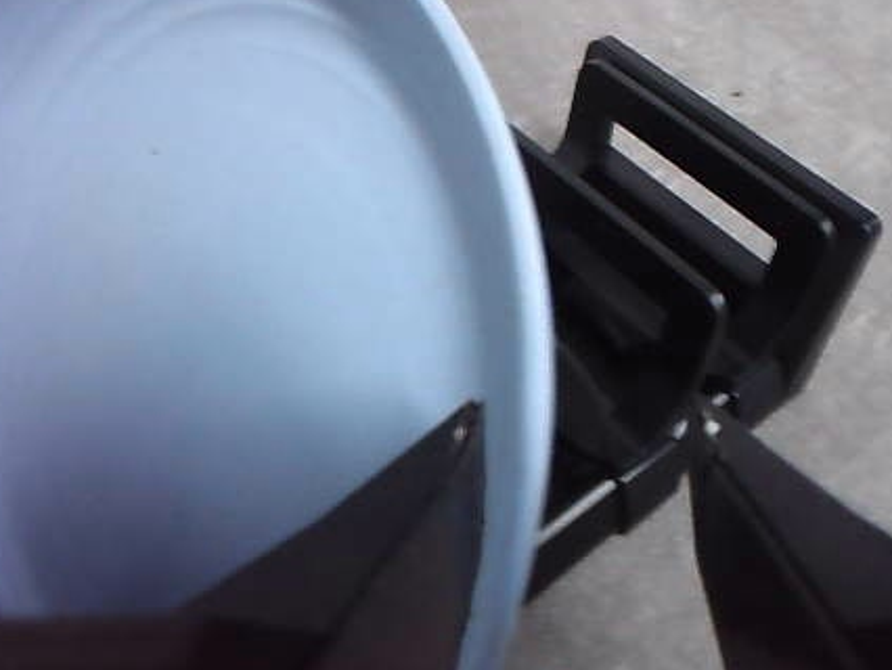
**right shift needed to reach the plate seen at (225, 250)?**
no

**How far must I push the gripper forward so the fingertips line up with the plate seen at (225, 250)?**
Roughly 5.9 centimeters.

